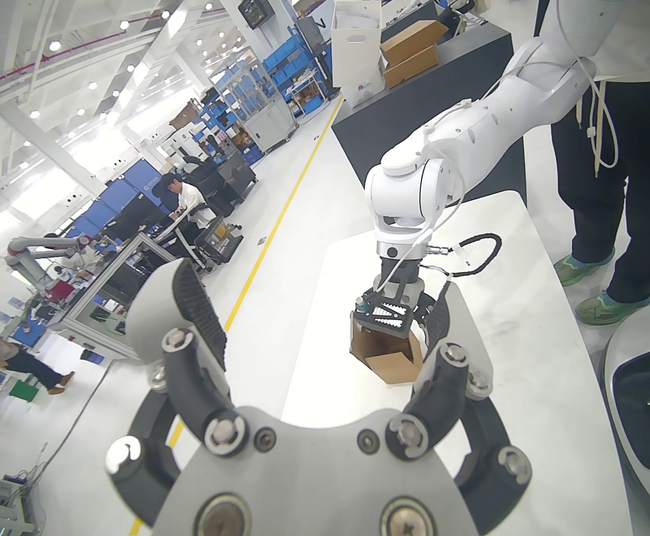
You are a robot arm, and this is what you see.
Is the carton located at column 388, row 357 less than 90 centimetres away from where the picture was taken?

yes

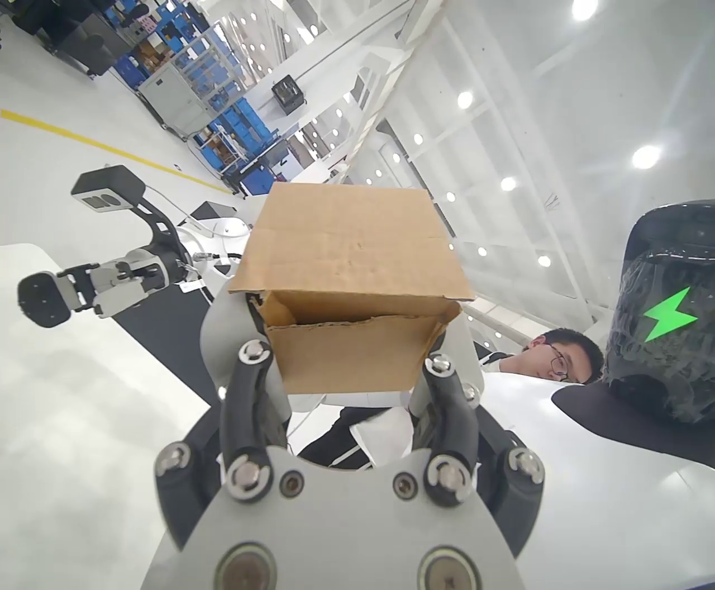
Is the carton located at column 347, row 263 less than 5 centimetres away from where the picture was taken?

no

